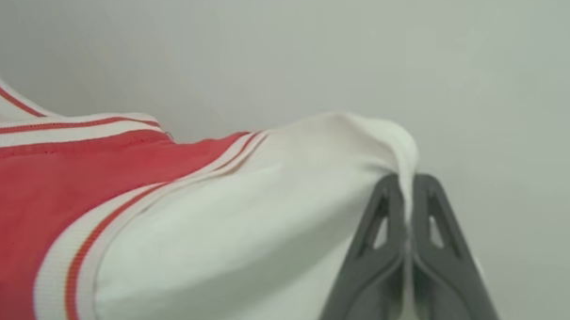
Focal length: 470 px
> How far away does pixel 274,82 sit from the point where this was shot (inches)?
14.2 in.
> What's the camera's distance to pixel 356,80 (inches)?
13.2 in.
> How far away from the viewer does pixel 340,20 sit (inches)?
12.9 in.
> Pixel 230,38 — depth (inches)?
14.3 in.
